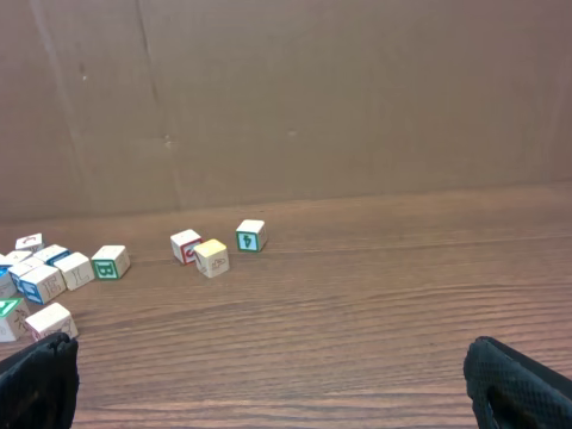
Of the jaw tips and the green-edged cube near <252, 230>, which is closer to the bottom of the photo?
the jaw tips
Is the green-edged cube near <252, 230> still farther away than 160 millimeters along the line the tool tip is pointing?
yep
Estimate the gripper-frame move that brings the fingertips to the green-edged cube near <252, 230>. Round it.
left by 4 centimeters, down by 15 centimeters, forward by 36 centimeters
